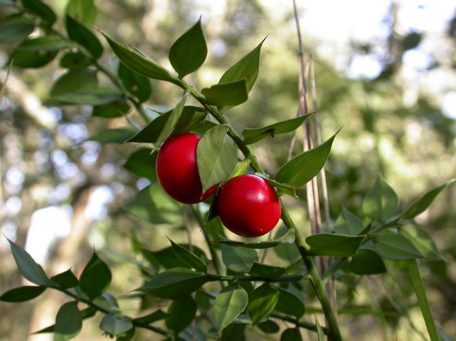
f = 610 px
What is the distance between the camera and the pair of red berries seen at (232, 198)? Report lengths in m. Answer: 0.103 m.
Range to the green leaf seen at (161, 120)? Report lengths in m. Answer: 0.100 m.
what is distance of the surface at (312, 168) to the camera
Report lengths in m. Answer: 0.108 m.
Give an estimate of the distance between the green leaf seen at (161, 120) and the pair of red berries seen at (232, 198). Report lengths in m. Answer: 0.018 m.
